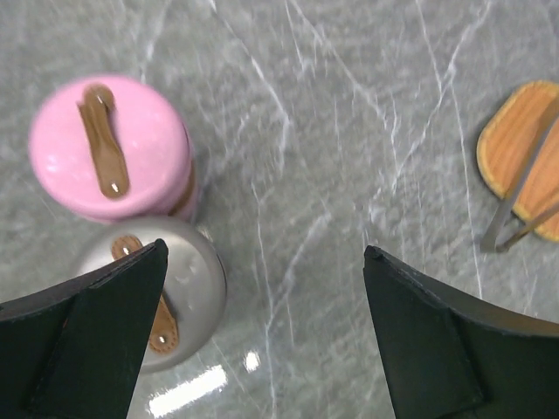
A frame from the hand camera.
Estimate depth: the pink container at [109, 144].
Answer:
23.2 cm from the camera.
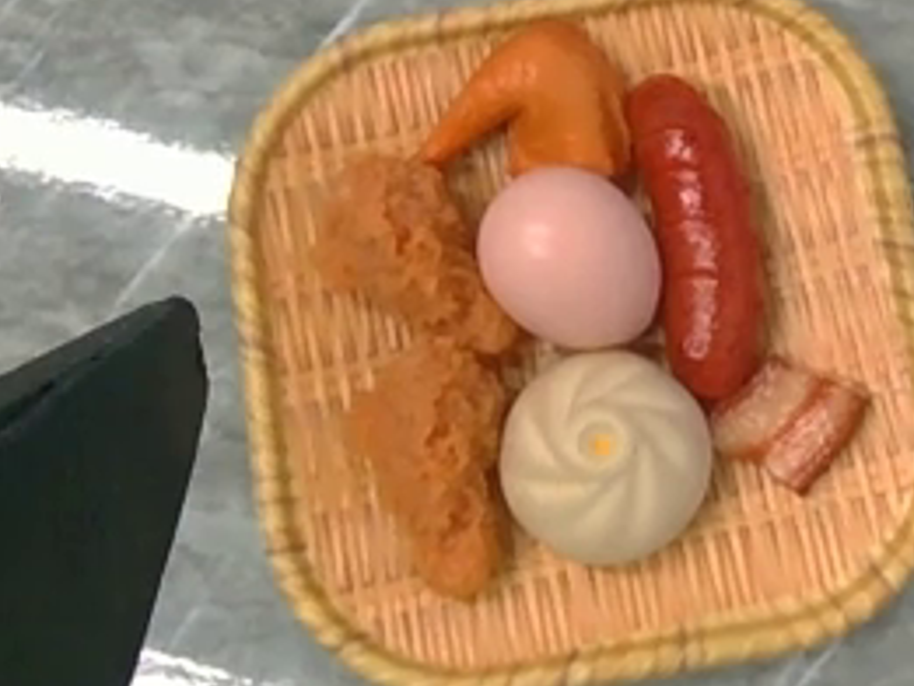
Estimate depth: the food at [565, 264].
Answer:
37.9 cm from the camera.
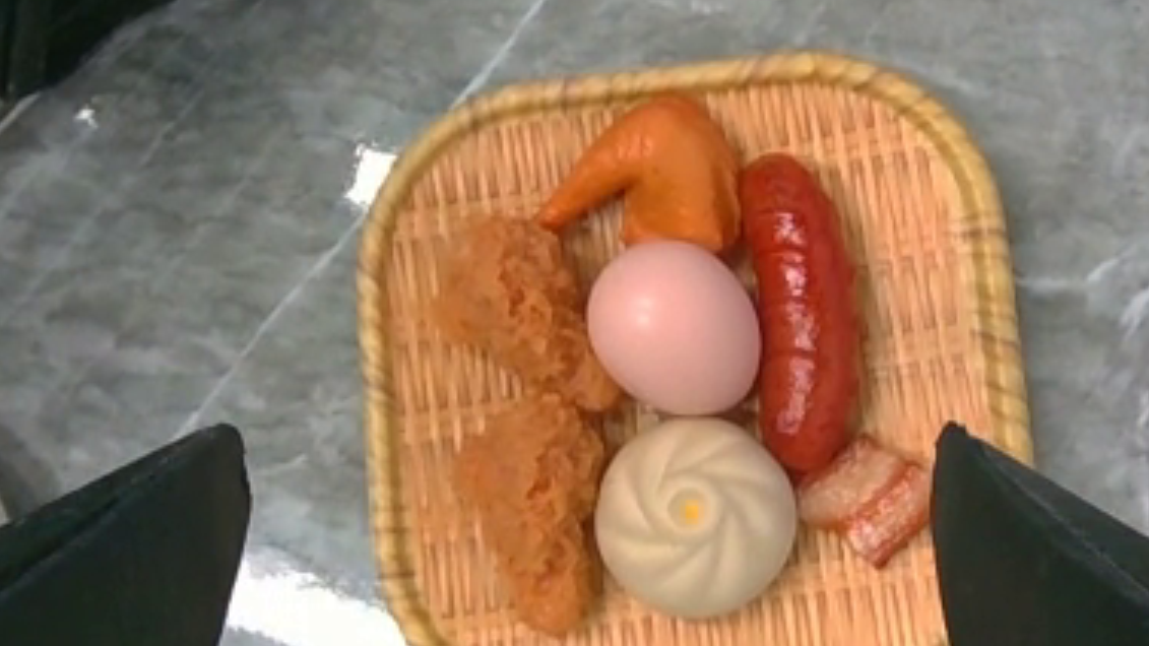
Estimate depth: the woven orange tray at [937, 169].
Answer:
36.5 cm from the camera.
